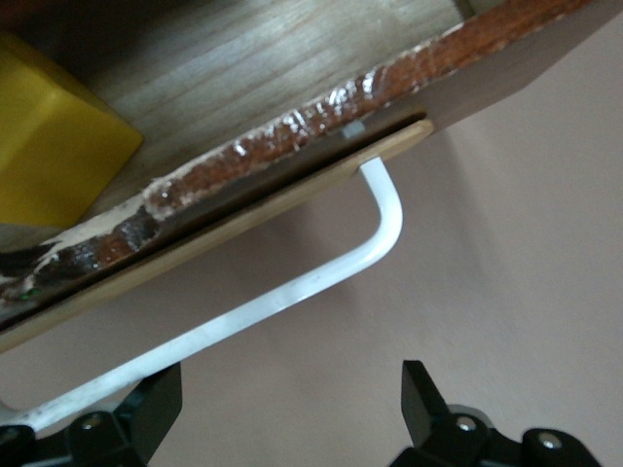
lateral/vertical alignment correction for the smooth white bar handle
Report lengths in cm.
2.5 centimetres right / 5.9 centimetres up
